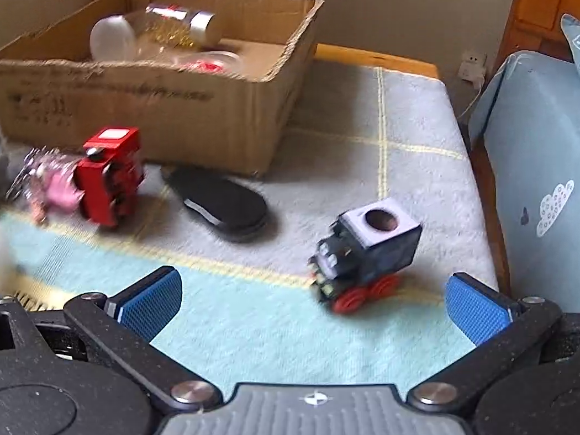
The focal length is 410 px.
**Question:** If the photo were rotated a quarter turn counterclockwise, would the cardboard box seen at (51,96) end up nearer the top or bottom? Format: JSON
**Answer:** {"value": "bottom"}

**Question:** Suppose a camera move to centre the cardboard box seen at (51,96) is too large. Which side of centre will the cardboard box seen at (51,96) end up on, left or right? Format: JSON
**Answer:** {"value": "right"}

